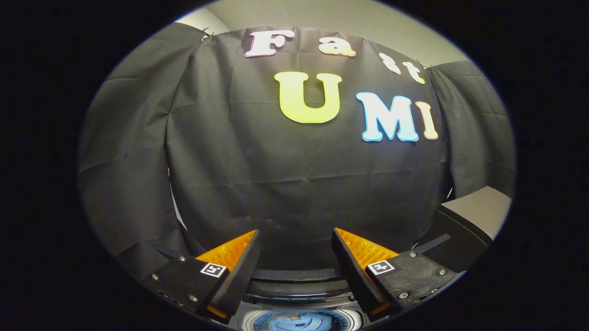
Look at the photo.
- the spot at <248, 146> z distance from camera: 58.4 centimeters
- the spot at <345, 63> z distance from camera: 59.1 centimeters
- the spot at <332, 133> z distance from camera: 65.3 centimeters
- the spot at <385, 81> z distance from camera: 60.4 centimeters
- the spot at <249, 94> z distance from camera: 55.3 centimeters
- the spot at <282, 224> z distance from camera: 65.0 centimeters
